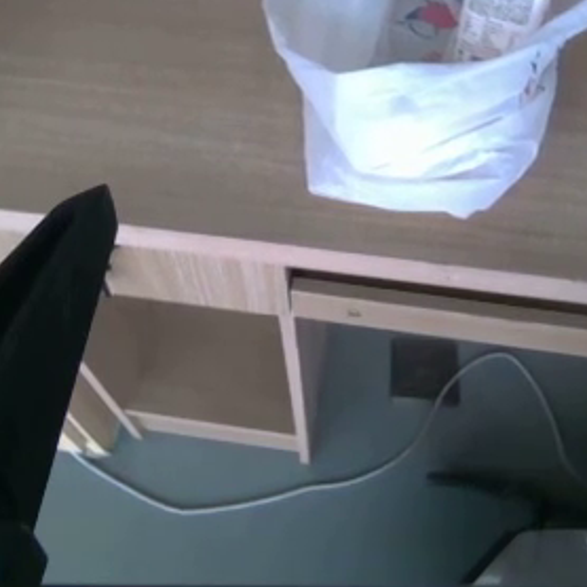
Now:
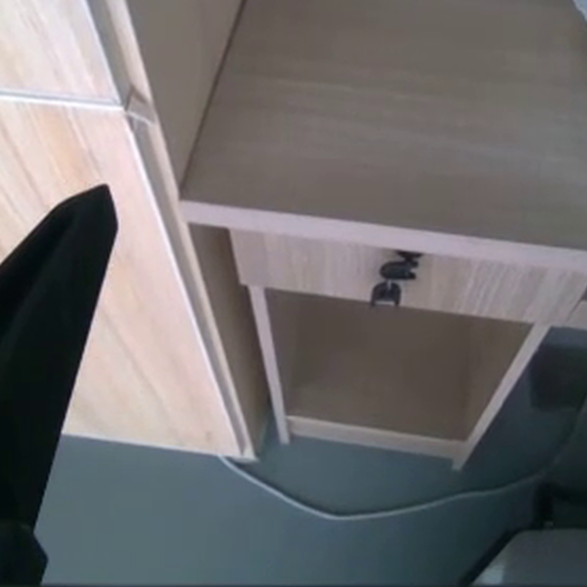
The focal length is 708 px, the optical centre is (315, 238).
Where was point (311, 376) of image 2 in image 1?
[151, 373]
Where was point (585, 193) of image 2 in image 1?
[260, 181]
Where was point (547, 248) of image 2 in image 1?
[205, 235]
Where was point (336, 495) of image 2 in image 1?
[184, 489]
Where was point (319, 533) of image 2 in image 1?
[163, 526]
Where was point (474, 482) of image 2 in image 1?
[323, 475]
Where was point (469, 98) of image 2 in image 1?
[175, 89]
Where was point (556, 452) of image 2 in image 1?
[406, 445]
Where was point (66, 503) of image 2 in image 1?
out of view
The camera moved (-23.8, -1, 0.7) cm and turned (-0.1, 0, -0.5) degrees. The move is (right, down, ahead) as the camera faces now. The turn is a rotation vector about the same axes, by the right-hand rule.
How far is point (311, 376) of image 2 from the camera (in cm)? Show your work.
Same point in image 1: (151, 373)
Lens distortion: small
Corrected for the turn = (151, 373) rotated by (0.1, 0, 0.5) degrees = (150, 370)
Disparity in x = 150 − 311 = -161 px
Pixels from centre = 150 − 315 = -165 px
Depth = (focal length × move right − pixels from centre × move ahead) ÷ disparity = (708 × (-23.8) − (-165) × 0.7) ÷ (-161) = (-16850.4 − (-115.5)) ÷ (-161) = -16734.9 ÷ (-161) = 103.9 cm
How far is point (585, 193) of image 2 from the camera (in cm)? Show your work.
Same point in image 1: (260, 181)
Lens distortion: small
Corrected for the turn = (260, 181) rotated by (0.1, 0, 0.5) degrees = (260, 179)
Disparity in x = 260 − 585 = -325 px
Pixels from centre = 260 − 315 = -55 px
Depth = (focal length × move right − pixels from centre × move ahead) ÷ disparity = (708 × (-23.8) − (-55) × 0.7) ÷ (-325) = (-16850.4 − (-38.5)) ÷ (-325) = -16811.9 ÷ (-325) = 51.7 cm
